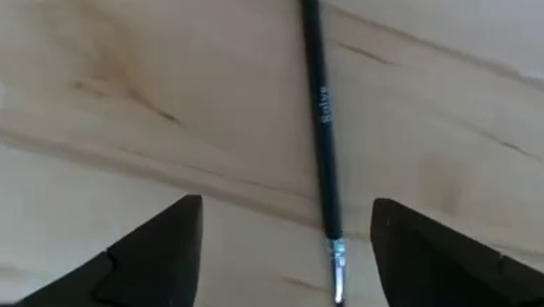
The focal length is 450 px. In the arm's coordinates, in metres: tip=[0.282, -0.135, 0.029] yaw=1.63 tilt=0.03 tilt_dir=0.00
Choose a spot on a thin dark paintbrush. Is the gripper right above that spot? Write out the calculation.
Thin dark paintbrush: pixel (318, 95)
Spot straight below the gripper: (279, 148)
Error right in the image ≈ 0.011 m
Error up in the image ≈ 0.018 m
Image right, in the arm's axes = (cos(yaw), sin(yaw)) = (cos(1.63), sin(1.63)) = (-0.059, 0.998)
Image up, in the arm's axes = (-sin(yaw), cos(yaw)) = (-0.998, -0.059)
Move = error right × image right + error up × image up = 0.011 × (-0.059, 0.998) + 0.018 × (-0.998, -0.059) = (-0.019, 0.010) m
Target = tip + move = (0.282, -0.135) + (-0.019, 0.010) = (0.263, -0.125) m
Distance to move = √((-0.019)² + 0.010²) = 0.021 m
Lined up (within 0.02 m)? 0.021 ≥ 0.02, so no
